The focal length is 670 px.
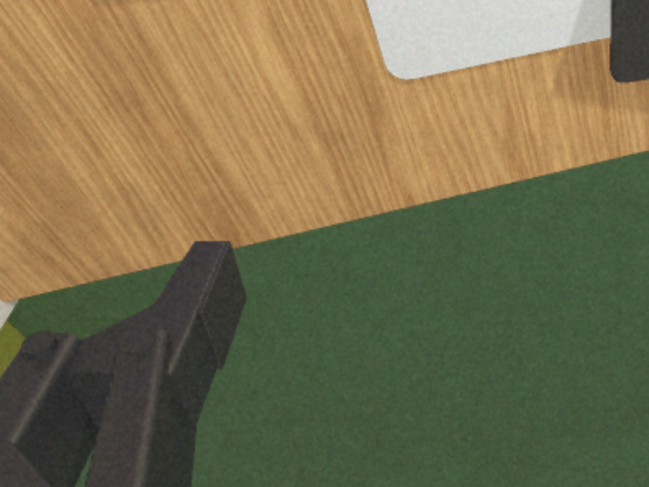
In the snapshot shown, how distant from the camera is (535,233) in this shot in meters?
1.522

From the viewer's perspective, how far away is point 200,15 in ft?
1.554

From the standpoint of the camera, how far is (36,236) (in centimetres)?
62.5

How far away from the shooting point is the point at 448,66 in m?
0.472

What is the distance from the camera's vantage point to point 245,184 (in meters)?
0.566

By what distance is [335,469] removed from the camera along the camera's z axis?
7.371ft

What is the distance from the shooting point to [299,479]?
2.297 meters

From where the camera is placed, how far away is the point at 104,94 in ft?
1.719

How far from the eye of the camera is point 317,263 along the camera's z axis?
1648 mm
